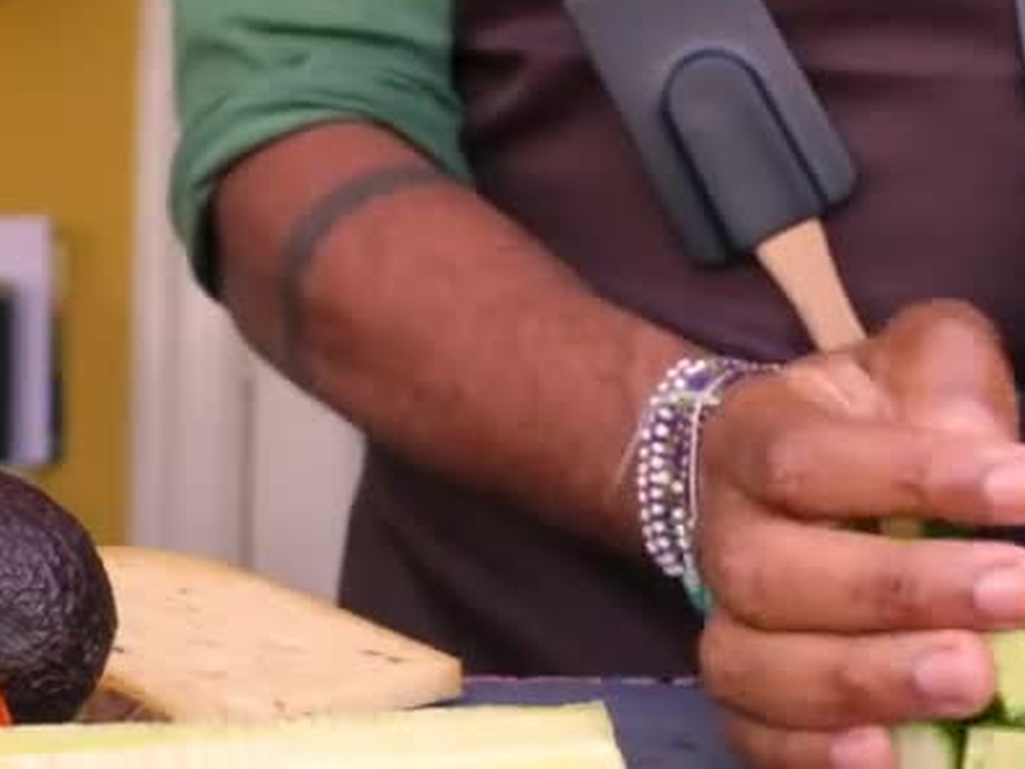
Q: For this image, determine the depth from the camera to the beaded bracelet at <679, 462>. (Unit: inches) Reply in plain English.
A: Relative to the camera, the beaded bracelet at <679, 462> sits at a depth of 38.3 inches.
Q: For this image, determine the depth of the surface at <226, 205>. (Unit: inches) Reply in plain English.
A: Relative to the camera, the surface at <226, 205> sits at a depth of 48.1 inches.
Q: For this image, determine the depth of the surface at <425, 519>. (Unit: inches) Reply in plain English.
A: Relative to the camera, the surface at <425, 519> sits at a depth of 49.2 inches.
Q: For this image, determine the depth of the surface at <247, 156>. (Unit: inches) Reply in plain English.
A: Relative to the camera, the surface at <247, 156> sits at a depth of 47.7 inches.
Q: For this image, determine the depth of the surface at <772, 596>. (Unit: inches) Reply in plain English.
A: Relative to the camera, the surface at <772, 596> sits at a depth of 34.6 inches.
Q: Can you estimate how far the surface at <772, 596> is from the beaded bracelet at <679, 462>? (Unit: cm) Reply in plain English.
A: The vector from the beaded bracelet at <679, 462> to the surface at <772, 596> has a length of 10.1 centimetres.
